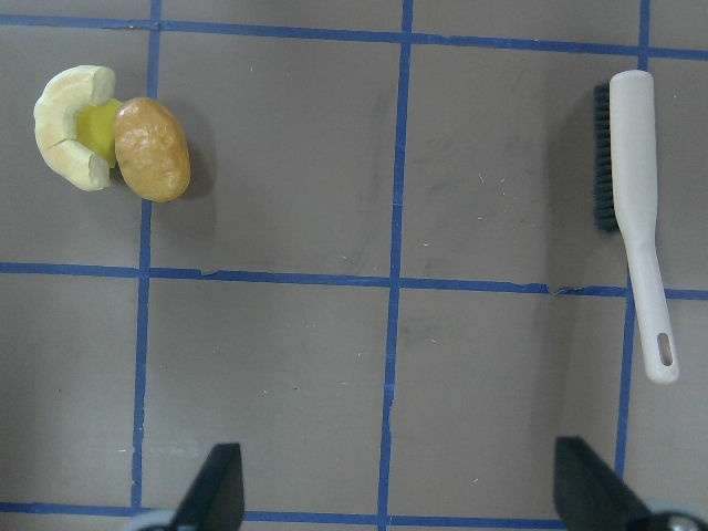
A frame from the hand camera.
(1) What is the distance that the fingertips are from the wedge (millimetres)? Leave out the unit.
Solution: 420
